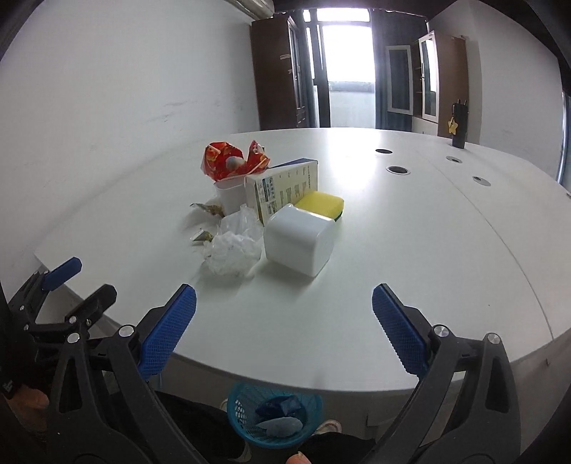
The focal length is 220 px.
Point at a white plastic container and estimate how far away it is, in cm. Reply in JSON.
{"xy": [298, 237], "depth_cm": 21.5}
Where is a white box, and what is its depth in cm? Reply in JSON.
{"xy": [284, 184], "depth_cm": 32.7}
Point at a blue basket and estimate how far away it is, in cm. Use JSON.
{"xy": [244, 397], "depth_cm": 53.9}
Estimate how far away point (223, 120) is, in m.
1.625
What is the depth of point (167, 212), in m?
0.413
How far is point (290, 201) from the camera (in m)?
0.347
